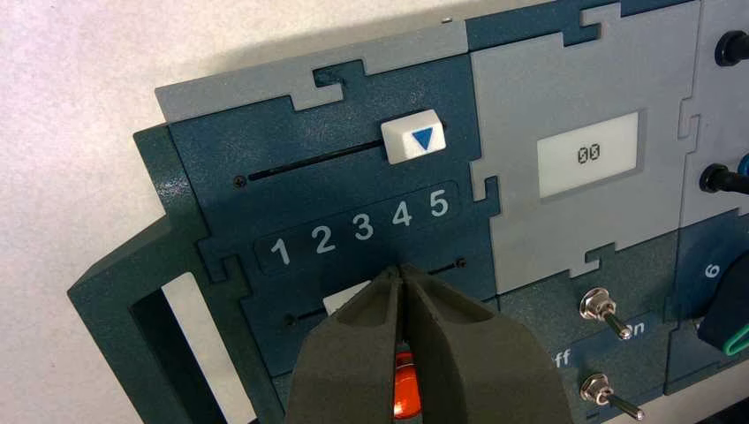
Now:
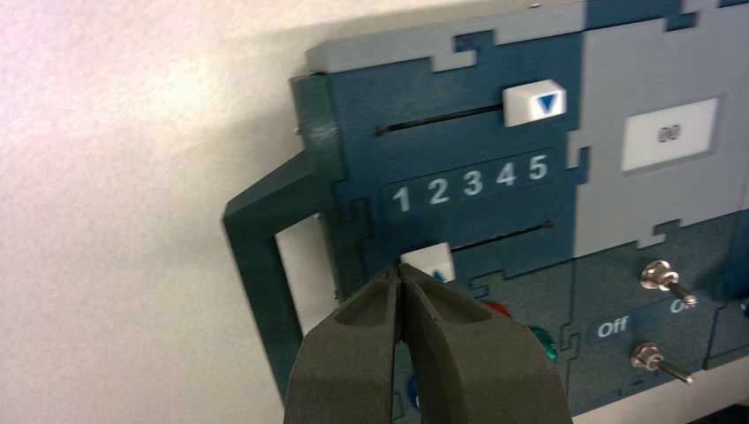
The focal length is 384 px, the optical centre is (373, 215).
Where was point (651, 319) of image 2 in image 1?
[598, 349]
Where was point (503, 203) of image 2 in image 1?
[403, 245]
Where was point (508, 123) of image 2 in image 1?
[391, 160]
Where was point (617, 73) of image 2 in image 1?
[517, 95]
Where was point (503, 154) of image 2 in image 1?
[393, 192]
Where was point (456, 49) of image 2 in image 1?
[318, 85]
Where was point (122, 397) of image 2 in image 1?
out of view
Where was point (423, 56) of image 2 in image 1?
[279, 95]
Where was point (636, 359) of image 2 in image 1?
[586, 393]
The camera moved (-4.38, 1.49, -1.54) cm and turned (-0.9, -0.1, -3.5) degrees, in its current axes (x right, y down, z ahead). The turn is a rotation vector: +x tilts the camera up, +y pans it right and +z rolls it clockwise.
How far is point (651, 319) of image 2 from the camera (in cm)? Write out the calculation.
In image 1: (598, 349)
Lens distortion: small
With the camera's turn undone = (598, 349) rotated by (0.9, 0.1, 3.5) degrees = (589, 356)
Disparity in x = 589 - 651 = -62 px
Pixels from centre = 589 - 373 = 216 px
Depth = (focal length * move right - pixels from centre * move ahead) / disparity = (384 * (-4.38) - 216 * (-1.54)) / (-62) = (-1681.92 - (-332.64)) / (-62) = -1349.28 / (-62) = 21.8 cm
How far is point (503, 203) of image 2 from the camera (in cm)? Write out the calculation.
In image 1: (403, 245)
Lens distortion: small
With the camera's turn undone = (403, 245) rotated by (0.9, 0.1, 3.5) degrees = (402, 241)
Disparity in x = 402 - 503 = -101 px
Pixels from centre = 402 - 373 = 29 px
Depth = (focal length * move right - pixels from centre * move ahead) / disparity = (384 * (-4.38) - 29 * (-1.54)) / (-101) = (-1681.92 - (-44.66)) / (-101) = -1637.26 / (-101) = 16.2 cm
